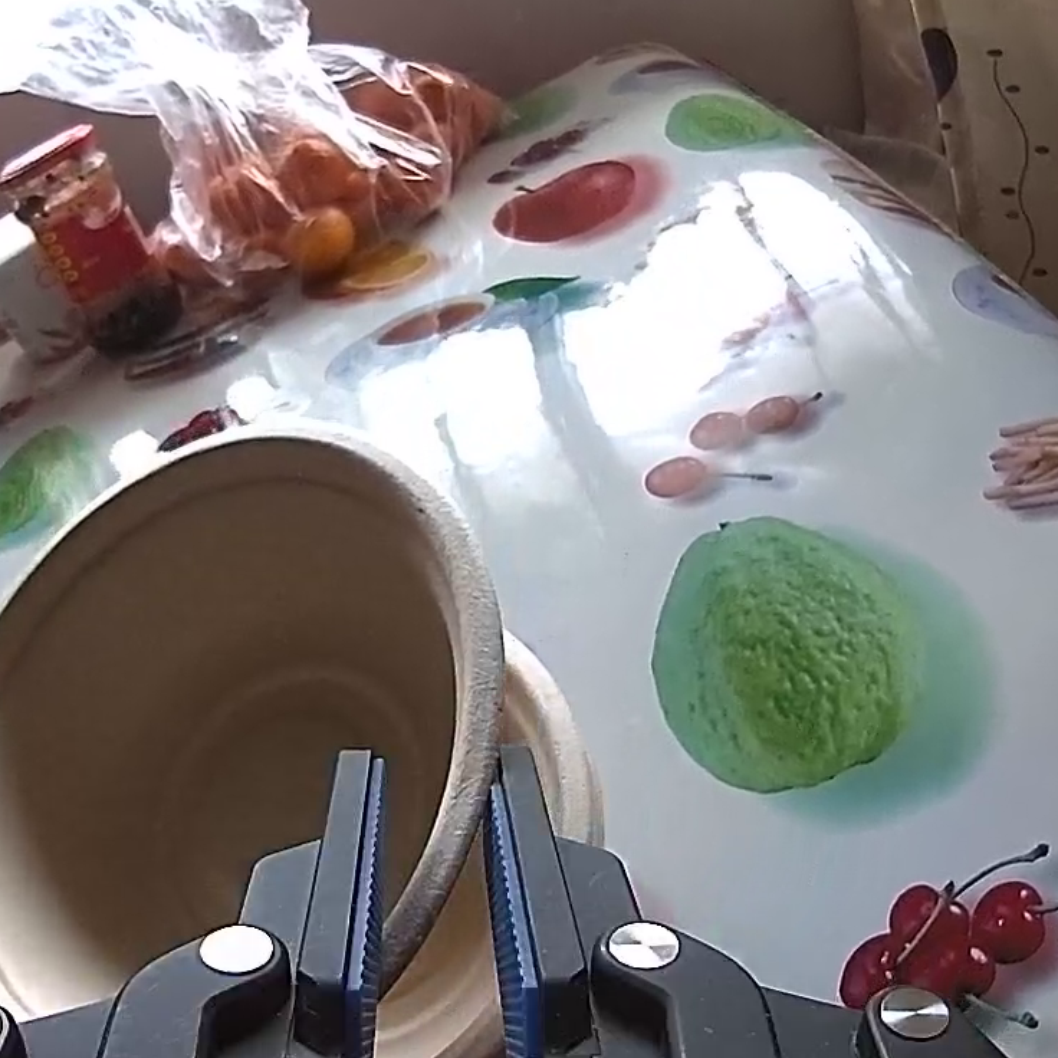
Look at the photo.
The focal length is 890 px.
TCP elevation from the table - 0.09 m
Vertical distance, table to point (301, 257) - 0.02 m
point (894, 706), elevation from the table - 0.00 m
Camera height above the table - 0.20 m
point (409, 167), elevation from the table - 0.04 m
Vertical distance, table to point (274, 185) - 0.06 m
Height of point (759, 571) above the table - 0.00 m
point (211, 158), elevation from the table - 0.09 m
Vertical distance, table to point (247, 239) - 0.04 m
